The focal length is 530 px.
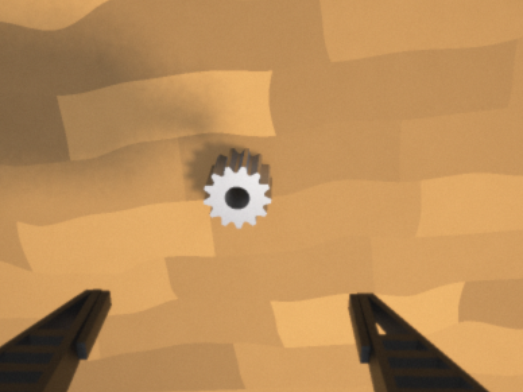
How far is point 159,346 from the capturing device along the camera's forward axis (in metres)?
0.246

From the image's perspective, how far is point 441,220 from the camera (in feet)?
0.704

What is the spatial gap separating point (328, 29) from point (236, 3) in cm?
3.3

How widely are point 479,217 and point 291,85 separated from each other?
9.3 centimetres

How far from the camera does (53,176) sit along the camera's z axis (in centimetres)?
21.2

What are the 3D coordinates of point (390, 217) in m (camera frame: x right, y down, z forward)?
(0.052, 0.009, 0.215)

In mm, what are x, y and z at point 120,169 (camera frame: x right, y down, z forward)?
(-55, -11, 210)

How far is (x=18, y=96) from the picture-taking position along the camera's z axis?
7.85 inches

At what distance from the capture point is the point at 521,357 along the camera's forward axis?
24.2cm

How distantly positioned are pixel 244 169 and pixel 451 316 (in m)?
0.118

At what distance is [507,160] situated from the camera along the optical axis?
7.99 inches

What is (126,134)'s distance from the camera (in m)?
0.204

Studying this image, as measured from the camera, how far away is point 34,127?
0.670 feet

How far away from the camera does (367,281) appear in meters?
0.228

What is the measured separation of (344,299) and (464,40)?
116 millimetres

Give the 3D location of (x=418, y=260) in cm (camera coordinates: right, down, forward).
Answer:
(6.6, 2.7, 22.3)
